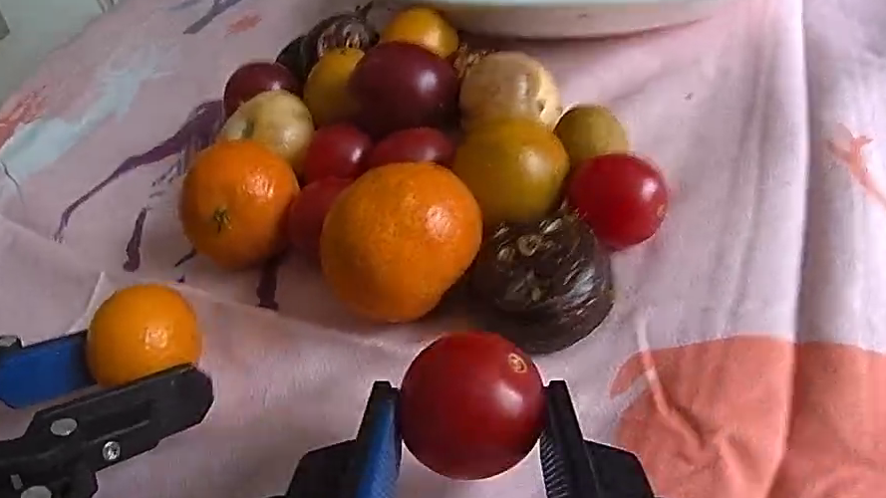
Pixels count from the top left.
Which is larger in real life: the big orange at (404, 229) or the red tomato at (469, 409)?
the big orange
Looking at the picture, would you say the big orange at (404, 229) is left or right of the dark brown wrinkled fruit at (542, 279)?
left
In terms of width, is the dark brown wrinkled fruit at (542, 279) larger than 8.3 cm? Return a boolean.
false
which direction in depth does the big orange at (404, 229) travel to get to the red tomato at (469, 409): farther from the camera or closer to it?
closer
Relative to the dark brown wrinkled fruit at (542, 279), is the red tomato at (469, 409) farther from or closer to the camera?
closer
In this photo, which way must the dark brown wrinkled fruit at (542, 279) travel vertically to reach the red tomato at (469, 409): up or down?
down
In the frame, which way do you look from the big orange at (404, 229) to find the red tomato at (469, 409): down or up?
down
